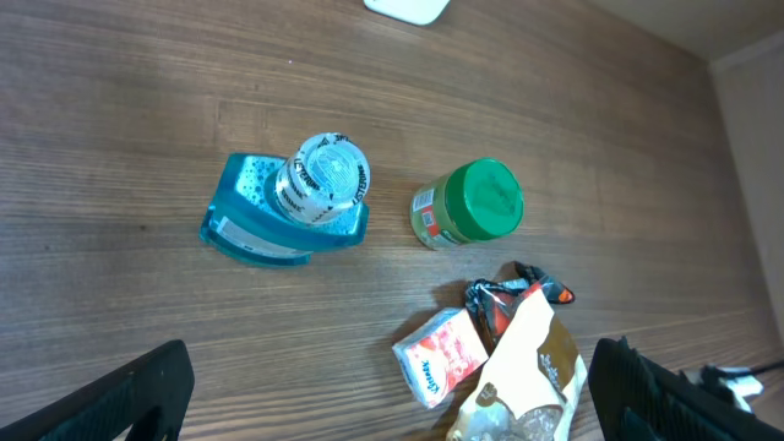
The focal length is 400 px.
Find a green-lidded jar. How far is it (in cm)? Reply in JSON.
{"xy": [469, 203], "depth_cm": 30.8}
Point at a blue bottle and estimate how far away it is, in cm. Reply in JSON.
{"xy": [287, 212], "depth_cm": 16.7}
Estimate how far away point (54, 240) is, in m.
0.245
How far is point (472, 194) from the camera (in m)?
0.312
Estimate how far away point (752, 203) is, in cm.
78.6
